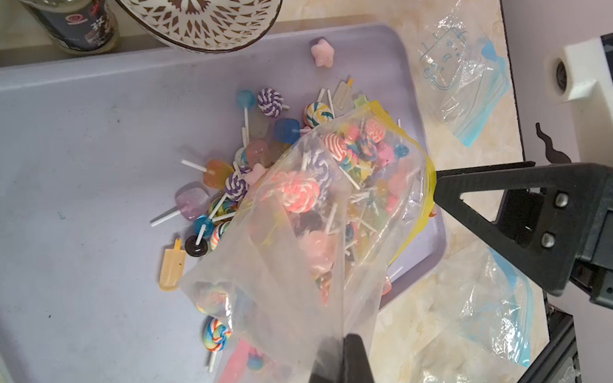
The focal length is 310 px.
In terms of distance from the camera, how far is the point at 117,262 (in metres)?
0.227

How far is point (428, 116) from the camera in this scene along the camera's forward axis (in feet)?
1.217

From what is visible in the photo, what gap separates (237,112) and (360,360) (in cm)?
22.0

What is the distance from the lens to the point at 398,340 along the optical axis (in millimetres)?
353

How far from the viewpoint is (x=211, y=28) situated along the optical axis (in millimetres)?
237

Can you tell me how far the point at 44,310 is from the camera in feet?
0.693

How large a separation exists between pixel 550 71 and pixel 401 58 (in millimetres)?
177

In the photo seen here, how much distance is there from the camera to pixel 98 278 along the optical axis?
0.222m

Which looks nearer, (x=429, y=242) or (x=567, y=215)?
(x=567, y=215)

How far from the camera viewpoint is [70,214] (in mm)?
215

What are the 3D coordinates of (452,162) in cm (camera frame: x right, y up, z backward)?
(19.4, 3.6, -39.2)

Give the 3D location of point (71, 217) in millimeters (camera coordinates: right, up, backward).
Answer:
(-149, -15, -215)

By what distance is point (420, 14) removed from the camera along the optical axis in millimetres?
364

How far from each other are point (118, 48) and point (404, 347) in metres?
0.382

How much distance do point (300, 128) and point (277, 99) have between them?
0.101ft

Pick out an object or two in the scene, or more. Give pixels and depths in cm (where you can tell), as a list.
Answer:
- lilac tray [32,156]: 20.7 cm
- dark-capped bottle [65,5]: 15.9 cm
- clear ziploc bag [310,251]

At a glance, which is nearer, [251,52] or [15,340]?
[15,340]

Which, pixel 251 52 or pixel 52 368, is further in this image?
pixel 251 52
